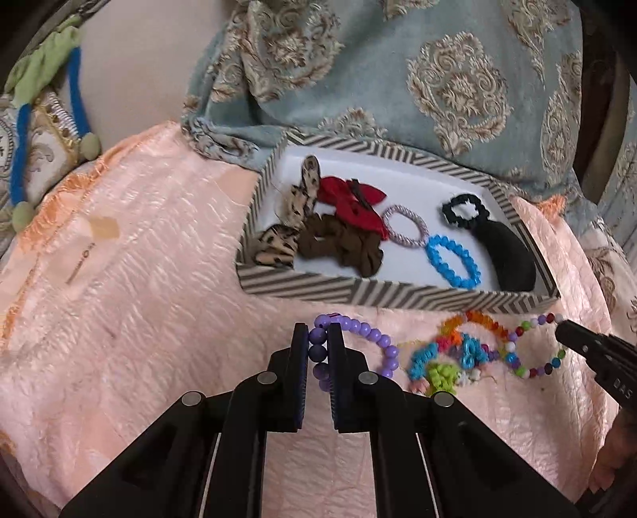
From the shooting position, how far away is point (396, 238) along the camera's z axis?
0.23 metres

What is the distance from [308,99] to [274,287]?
0.33 metres

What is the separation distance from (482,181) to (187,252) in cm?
41.1

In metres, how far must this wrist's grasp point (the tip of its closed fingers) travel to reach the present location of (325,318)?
0.008

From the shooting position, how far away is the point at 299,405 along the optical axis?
2.86 inches

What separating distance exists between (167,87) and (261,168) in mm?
347

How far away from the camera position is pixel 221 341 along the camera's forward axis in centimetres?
14.7

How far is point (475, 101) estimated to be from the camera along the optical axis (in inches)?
11.35

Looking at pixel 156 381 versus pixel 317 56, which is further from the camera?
pixel 317 56

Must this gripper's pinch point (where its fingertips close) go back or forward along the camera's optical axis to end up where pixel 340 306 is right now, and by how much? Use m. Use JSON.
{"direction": "forward", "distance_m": 0.047}

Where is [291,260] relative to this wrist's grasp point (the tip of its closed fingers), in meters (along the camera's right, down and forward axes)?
(-0.016, -0.039, 0.018)

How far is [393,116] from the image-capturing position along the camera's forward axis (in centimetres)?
32.1

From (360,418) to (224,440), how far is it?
0.137 ft

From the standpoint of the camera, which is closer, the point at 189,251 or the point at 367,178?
the point at 189,251

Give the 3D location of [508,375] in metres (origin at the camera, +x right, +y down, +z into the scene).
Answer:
(0.162, 0.092, 0.147)

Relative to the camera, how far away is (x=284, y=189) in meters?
0.26

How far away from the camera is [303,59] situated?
29.2cm

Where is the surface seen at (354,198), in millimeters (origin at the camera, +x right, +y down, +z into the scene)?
(35, -67, 233)

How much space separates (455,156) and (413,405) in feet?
1.36

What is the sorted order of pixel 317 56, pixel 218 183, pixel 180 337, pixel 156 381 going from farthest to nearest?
1. pixel 317 56
2. pixel 218 183
3. pixel 180 337
4. pixel 156 381

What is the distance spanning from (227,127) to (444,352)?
402 mm

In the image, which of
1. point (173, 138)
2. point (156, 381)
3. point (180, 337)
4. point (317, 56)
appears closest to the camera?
point (156, 381)

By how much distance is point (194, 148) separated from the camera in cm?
31.4

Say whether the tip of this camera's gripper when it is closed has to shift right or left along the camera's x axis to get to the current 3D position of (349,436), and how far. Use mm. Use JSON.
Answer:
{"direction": "right", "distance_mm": 18}

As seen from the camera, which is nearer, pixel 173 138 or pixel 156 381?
pixel 156 381

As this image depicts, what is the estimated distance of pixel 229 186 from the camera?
0.845ft

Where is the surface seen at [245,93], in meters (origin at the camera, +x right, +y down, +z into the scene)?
(-0.115, -0.274, 0.302)
